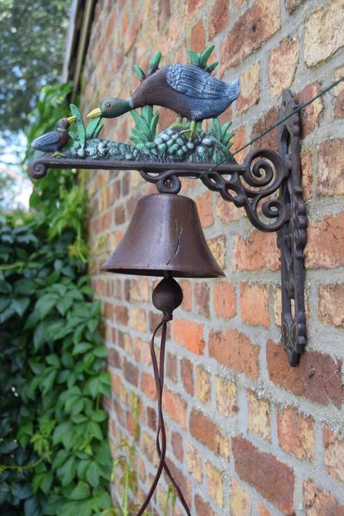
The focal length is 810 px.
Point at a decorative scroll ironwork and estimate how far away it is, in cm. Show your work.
Location: (246, 196)
Opposite edges: (45, 154), (304, 243)
Size in the image = √((304 - 45)² + (243 - 154)²) = 274 px
Physical size ≈ 28.7 cm
Depth = focal length × physical size / size in the image = 810 × 28.7 / 274 = 84.8 cm
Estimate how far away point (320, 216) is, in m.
0.826
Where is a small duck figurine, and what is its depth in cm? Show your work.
Location: (177, 95)
Opposite edges: (88, 113), (237, 89)
Size in the image = √((237 - 88)² + (113 - 89)²) = 151 px
Physical size ≈ 15.9 cm
Depth = focal length × physical size / size in the image = 810 × 15.9 / 151 = 85.3 cm
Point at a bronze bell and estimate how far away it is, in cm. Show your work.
Location: (164, 241)
Opposite edges: (121, 241), (206, 242)
Size in the image = √((206 - 121)² + (242 - 241)²) = 85 px
Physical size ≈ 8.7 cm
Depth = focal length × physical size / size in the image = 810 × 8.7 / 85 = 82.9 cm
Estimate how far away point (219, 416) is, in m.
1.061
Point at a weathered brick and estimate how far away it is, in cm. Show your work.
Location: (264, 474)
Opposite edges: (232, 438), (293, 512)
Size in the image = √((293 - 232)² + (512 - 438)²) = 96 px
Physical size ≈ 10.9 cm
Depth = focal length × physical size / size in the image = 810 × 10.9 / 96 = 92.0 cm
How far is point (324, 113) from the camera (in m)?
0.820
